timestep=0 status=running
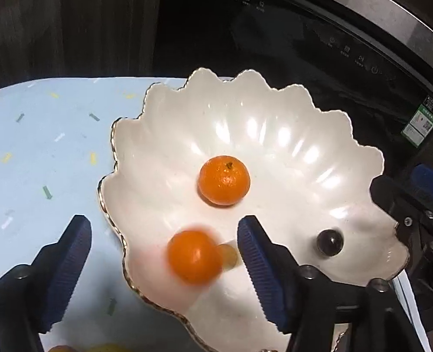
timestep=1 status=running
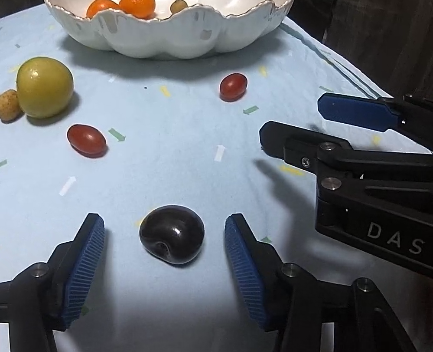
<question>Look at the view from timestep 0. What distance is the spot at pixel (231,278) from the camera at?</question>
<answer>~20.7 cm</answer>
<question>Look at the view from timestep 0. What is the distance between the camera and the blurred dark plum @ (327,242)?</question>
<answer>~23.0 cm</answer>
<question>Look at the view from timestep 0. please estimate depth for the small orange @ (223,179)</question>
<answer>~22.7 cm</answer>
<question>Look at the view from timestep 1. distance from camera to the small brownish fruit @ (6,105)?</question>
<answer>~15.2 cm</answer>
